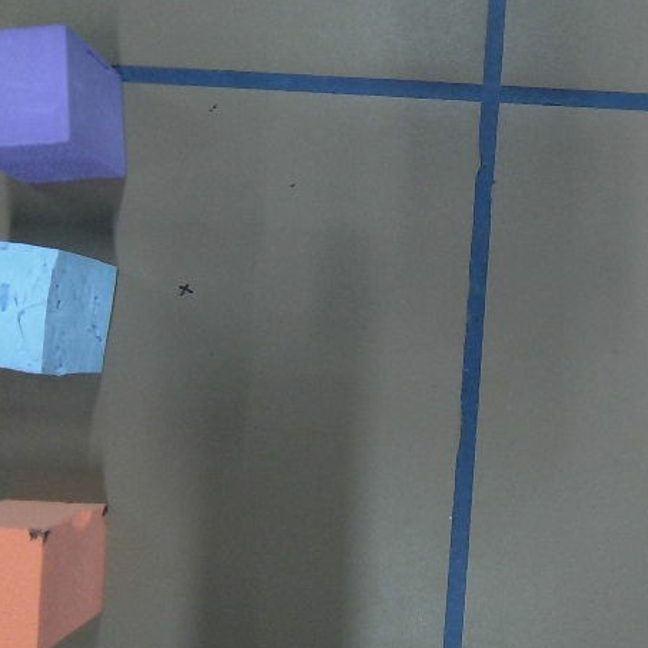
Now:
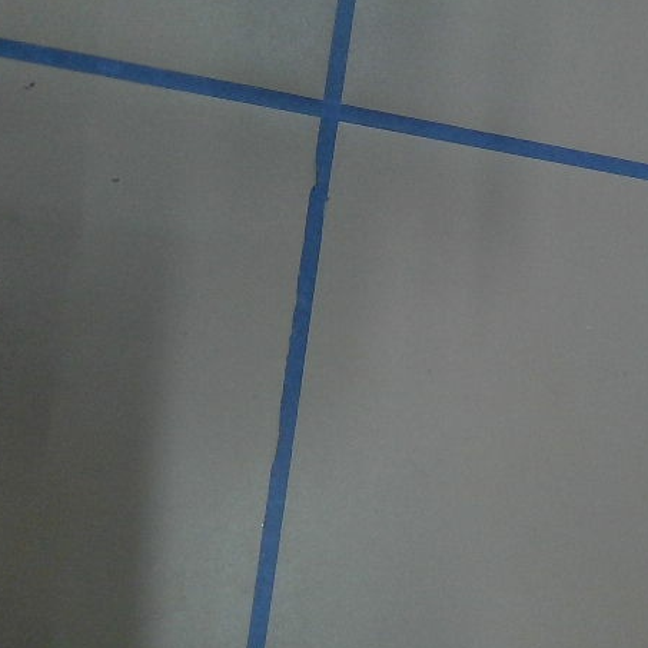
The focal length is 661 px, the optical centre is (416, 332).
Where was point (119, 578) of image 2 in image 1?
[316, 572]
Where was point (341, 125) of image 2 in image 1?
[502, 106]
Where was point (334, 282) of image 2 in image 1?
[505, 265]
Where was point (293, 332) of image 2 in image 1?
[469, 319]
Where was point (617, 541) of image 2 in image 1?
out of view
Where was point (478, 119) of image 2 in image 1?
[644, 82]
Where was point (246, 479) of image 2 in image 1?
[432, 471]
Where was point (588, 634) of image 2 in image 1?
out of view
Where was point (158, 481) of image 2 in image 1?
[347, 474]
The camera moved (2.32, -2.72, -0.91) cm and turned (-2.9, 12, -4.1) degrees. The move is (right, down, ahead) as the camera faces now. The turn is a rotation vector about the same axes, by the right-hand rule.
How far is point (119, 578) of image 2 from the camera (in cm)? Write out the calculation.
In image 1: (316, 572)
Lens distortion: small
With the camera's turn undone = (316, 572) rotated by (2.9, -12, 4.1) degrees = (154, 534)
Parallax in y = 534 - 578 = -44 px
Pixels from centre = 534 - 332 = 202 px
Depth = (focal length * move down - pixels from centre * move ahead) / parallax = (661 * (-2.72) - 202 * (-0.91)) / (-44) = (-1797.92 - (-183.82)) / (-44) = -1614.1 / (-44) = 36.7 cm
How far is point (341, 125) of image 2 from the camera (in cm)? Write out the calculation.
In image 1: (502, 106)
Lens distortion: small
With the camera's turn undone = (502, 106) rotated by (2.9, -12, 4.1) degrees = (381, 72)
Parallax in y = 72 - 125 = -53 px
Pixels from centre = 72 - 332 = -260 px
Depth = (focal length * move down - pixels from centre * move ahead) / parallax = (661 * (-2.72) - (-260) * (-0.91)) / (-53) = (-1797.92 - 236.6) / (-53) = -2034.52 / (-53) = 38.4 cm
